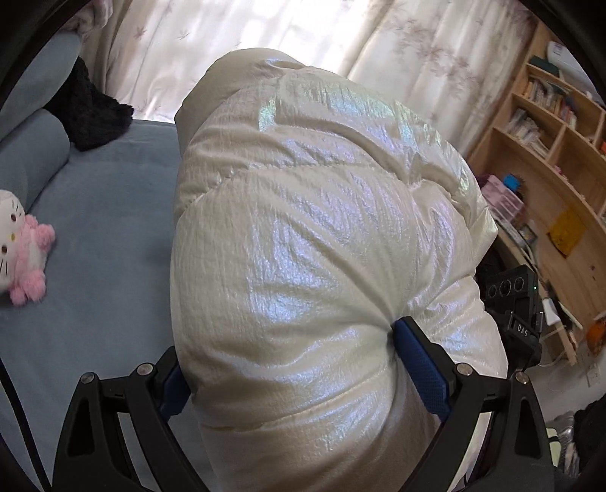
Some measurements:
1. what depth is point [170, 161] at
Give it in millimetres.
Point [170, 161] sits about 537 mm away.
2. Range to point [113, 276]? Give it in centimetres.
The camera is 28.6 cm from point [113, 276].
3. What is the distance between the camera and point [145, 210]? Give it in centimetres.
The depth is 39.6 cm.
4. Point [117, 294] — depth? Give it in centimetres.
Estimated at 27.5 cm.
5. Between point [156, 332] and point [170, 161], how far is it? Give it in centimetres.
It comes to 48.5 cm.
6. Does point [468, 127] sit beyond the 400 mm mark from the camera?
yes
